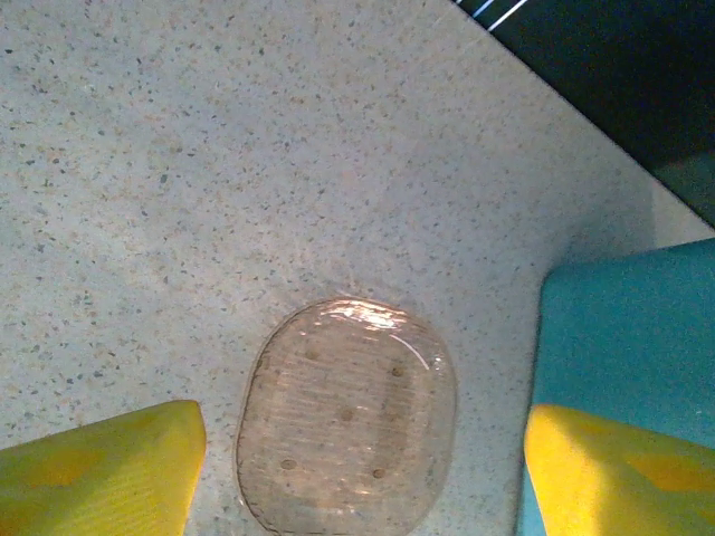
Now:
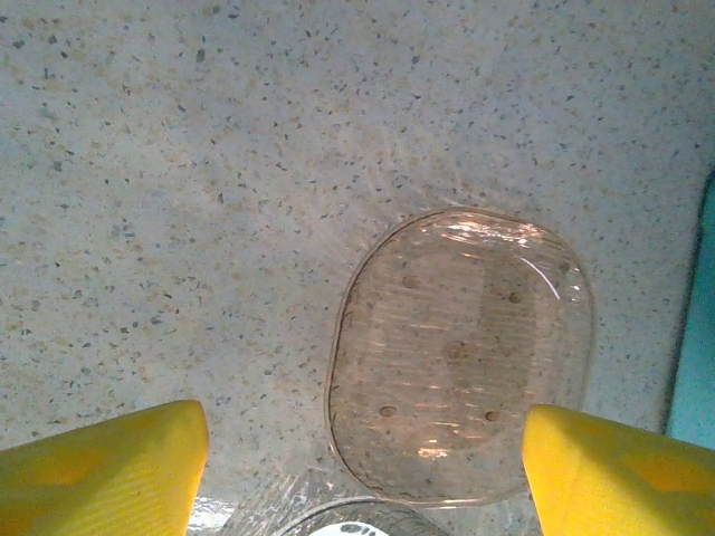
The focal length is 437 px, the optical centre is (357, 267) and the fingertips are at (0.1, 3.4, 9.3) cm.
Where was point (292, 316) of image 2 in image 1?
[213, 377]
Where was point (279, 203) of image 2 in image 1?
[211, 287]
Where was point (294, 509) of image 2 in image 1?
out of view
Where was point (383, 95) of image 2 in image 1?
[297, 214]
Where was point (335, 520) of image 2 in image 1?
out of view
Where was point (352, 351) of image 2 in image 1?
[260, 409]
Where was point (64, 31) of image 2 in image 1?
[65, 156]
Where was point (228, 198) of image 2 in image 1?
[171, 280]
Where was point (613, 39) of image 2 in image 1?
[465, 188]
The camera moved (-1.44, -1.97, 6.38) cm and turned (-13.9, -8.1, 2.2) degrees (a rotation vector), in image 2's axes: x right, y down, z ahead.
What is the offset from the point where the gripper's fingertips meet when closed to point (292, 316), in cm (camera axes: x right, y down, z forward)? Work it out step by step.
In image 1: (213, 377)
Lens distortion: small
With the camera's turn undone = (213, 377) rotated by (13.9, 8.1, -2.2) degrees = (284, 271)
Disparity in y = 271 − 316 = -45 px
Pixels from centre = 271 − 267 = 4 px
Depth = (focal length × move down − pixels from centre × move ahead) ÷ disparity = (437 × (-1.97) − 4 × 6.38) ÷ (-45) = (-860.89 − 25.52) ÷ (-45) = -886.41 ÷ (-45) = 19.7 cm
Right of the camera = (x − centre x) × depth ÷ focal length = (292 − 357) × 19.7 ÷ 437 = -2.9 cm
Down from the camera = (y − centre y) × depth ÷ focal length = (316 − 267) × 19.7 ÷ 437 = 2.2 cm
Offset = (right, down, depth) − fingertips = (-2.9, 2.2, 19.7) − (0.1, 3.4, 9.3) = (-3.0, -1.2, 10.4) cm
Would closing now pinch that exact spot? no
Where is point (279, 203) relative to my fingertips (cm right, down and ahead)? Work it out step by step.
In image 1: (211, 287)
Lens distortion: small
With the camera's turn undone = (211, 287) rotated by (13.9, 8.1, -2.2) degrees = (274, 185)
Disparity in y = 185 − 203 = -18 px
Pixels from centre = 185 − 267 = -82 px
Depth = (focal length × move down − pixels from centre × move ahead) ÷ disparity = (437 × (-1.97) − (-82) × 6.38) ÷ (-18) = (-860.89 − (-523.16)) ÷ (-18) = -337.73 ÷ (-18) = 18.8 cm
Right of the camera = (x − centre x) × depth ÷ focal length = (279 − 357) × 18.8 ÷ 437 = -3.4 cm
Down from the camera = (y − centre y) × depth ÷ focal length = (203 − 267) × 18.8 ÷ 437 = -2.8 cm
Offset = (right, down, depth) − fingertips = (-3.4, -2.8, 18.8) − (0.1, 3.4, 9.3) = (-3.5, -6.2, 9.5) cm
Would closing now pinch that exact spot? no
